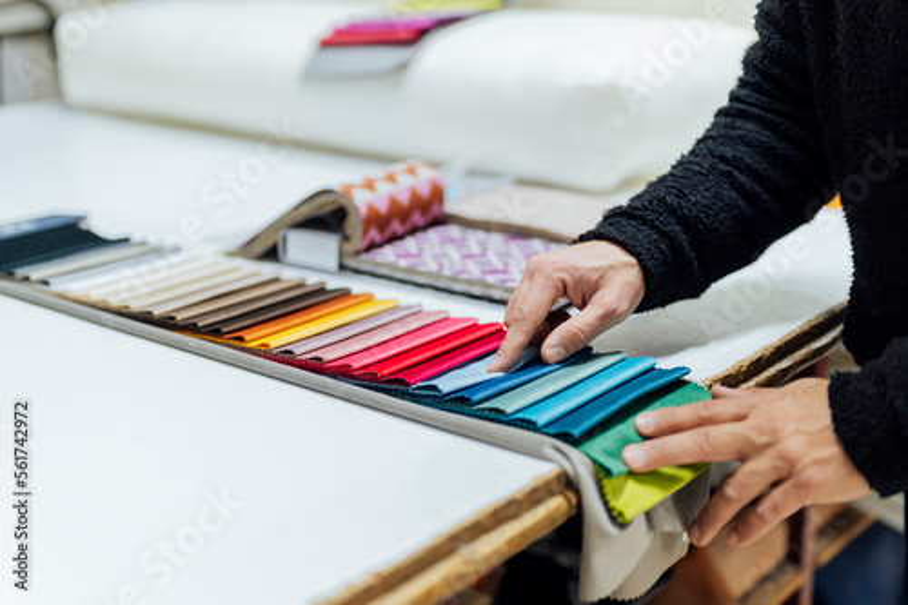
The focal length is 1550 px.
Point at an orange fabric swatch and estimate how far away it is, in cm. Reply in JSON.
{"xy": [298, 318], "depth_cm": 142.3}
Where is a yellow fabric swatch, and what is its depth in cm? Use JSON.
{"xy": [324, 324], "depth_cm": 140.6}
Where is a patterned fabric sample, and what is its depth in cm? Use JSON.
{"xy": [463, 253], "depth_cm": 164.2}
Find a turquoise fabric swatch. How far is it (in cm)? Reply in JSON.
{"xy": [552, 384], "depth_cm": 123.8}
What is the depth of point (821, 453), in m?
1.160
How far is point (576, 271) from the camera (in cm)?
135.3
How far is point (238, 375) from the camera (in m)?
1.326
